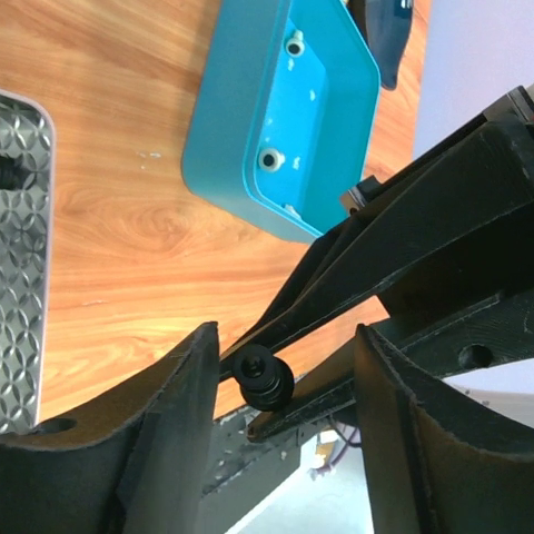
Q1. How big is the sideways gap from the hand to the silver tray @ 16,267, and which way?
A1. Left: 12.2 centimetres.

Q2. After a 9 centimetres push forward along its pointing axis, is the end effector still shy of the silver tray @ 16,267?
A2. No.

